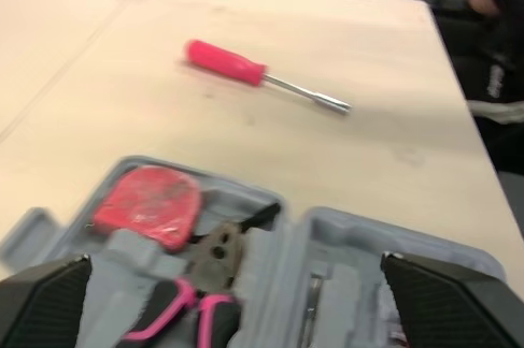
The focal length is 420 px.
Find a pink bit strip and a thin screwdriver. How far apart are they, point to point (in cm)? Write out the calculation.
Pink bit strip: pixel (186, 295), depth: about 21.9 cm
Thin screwdriver: pixel (204, 55), depth: about 41.8 cm
Difference across the image: about 21.1 cm
Depth difference = 41.8 - 21.9 = 19.9 cm
Straight-line distance = sqrt(difference across the image^2 + depth difference^2) = sqrt(21.1^2 + 19.9^2) = 29.0 cm
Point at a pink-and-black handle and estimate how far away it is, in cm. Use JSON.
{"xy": [220, 309], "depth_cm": 21.4}
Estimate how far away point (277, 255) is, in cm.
24.4
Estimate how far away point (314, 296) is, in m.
0.225
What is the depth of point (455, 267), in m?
0.082
